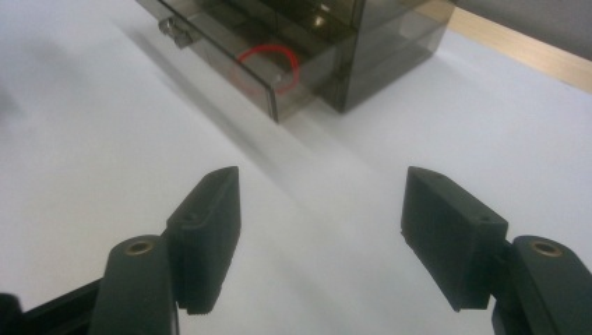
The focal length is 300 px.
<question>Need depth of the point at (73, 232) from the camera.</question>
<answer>About 19.1 cm.</answer>
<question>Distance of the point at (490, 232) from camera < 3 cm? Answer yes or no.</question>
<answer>No.</answer>
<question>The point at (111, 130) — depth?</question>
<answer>About 23.9 cm.</answer>
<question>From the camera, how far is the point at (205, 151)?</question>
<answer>About 23.0 cm.</answer>
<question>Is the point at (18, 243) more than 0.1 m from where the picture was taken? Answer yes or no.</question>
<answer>Yes.</answer>
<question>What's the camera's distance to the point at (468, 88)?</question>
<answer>About 27.3 cm.</answer>
